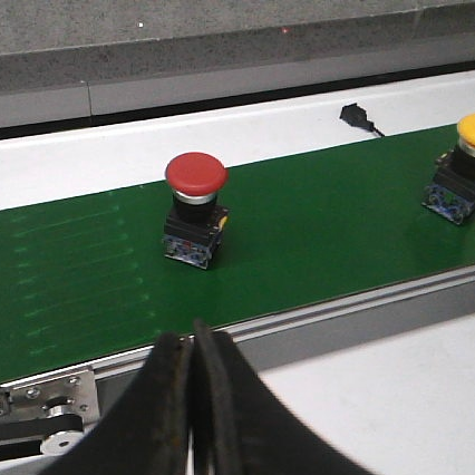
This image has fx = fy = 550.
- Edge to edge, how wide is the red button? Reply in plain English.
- Maybe 3.8 centimeters.
